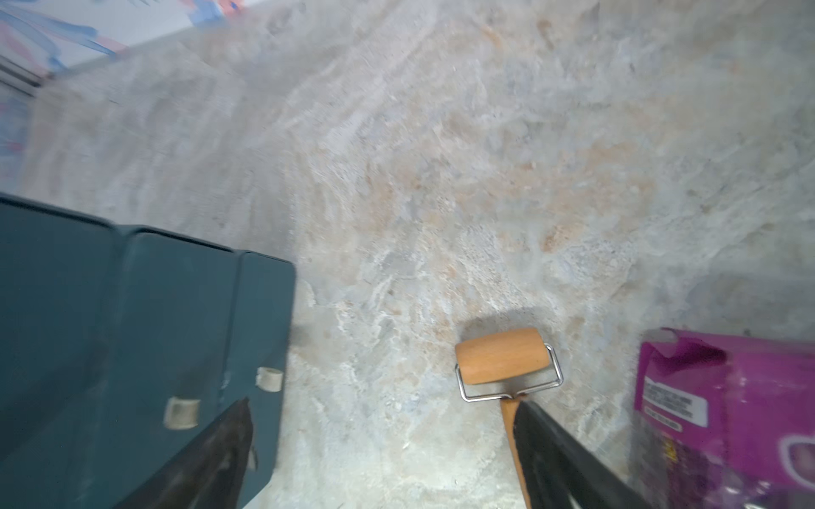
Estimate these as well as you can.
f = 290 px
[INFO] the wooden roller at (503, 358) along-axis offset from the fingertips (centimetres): 8.8
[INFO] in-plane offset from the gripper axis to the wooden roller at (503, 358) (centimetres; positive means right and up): 7.8, -6.4
